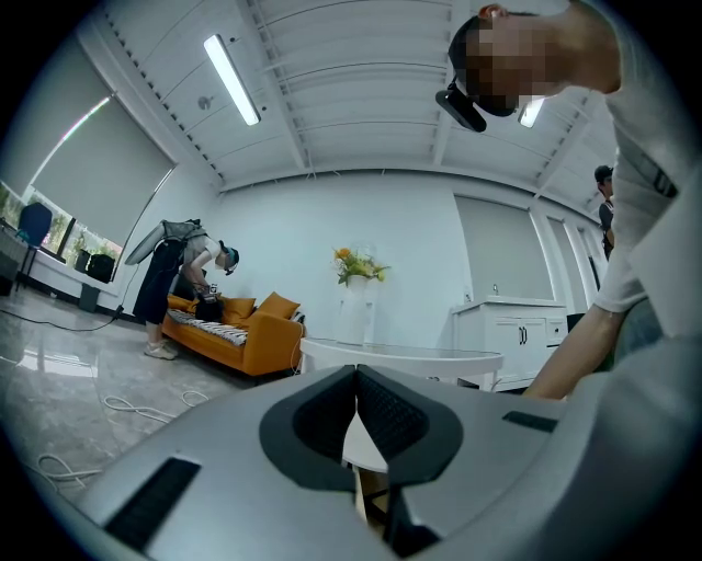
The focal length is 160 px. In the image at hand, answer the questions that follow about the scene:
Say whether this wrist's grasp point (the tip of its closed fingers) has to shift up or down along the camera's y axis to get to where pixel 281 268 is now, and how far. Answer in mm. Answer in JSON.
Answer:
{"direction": "up", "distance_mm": 209}

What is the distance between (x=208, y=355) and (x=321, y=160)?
281.4 centimetres

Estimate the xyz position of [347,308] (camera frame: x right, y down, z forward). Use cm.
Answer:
(-2.2, 8.9, 55.9)

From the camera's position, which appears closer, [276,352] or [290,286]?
[276,352]

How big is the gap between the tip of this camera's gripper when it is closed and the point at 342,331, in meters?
0.438

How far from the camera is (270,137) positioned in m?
1.812

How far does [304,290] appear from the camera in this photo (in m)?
1.693

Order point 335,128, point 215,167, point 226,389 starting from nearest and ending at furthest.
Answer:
point 226,389 < point 335,128 < point 215,167

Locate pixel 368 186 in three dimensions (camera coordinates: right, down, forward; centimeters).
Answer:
(19.6, -131.8, 209.1)

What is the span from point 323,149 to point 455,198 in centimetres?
206.1

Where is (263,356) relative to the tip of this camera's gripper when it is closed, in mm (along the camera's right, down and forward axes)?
(-585, 425, 828)

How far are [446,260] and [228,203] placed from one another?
364.0 cm

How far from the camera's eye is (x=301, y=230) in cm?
197.2

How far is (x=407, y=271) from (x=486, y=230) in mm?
1347

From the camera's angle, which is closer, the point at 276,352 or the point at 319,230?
the point at 276,352

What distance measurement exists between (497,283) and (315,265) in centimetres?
208.5

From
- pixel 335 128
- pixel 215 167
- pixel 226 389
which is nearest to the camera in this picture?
pixel 226 389

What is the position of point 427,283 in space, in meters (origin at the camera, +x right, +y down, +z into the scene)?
(0.721, 0.008, 1.550)

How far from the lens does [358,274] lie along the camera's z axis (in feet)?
1.923

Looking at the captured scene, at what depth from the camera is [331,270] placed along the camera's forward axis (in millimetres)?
1729

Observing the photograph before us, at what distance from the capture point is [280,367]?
3.642 ft

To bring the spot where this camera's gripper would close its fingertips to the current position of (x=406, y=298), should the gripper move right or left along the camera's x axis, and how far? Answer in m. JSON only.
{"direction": "right", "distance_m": 0.492}

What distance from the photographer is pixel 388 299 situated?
155.0cm

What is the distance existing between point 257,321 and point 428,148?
109.70 inches

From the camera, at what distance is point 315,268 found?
5.777 feet

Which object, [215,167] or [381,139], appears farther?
[215,167]

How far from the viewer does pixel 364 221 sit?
188.7 cm
